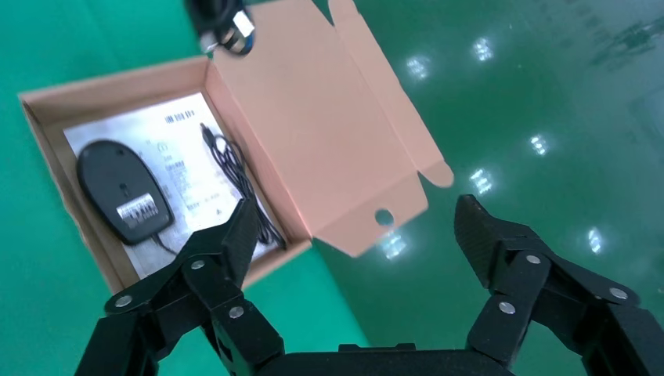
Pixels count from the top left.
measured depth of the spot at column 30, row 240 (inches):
12
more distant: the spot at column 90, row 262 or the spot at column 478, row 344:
spot at column 90, row 262
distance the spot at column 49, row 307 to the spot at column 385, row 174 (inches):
15
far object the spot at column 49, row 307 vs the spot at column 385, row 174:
spot at column 385, row 174
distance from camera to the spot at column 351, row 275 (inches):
17
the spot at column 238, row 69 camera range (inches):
15
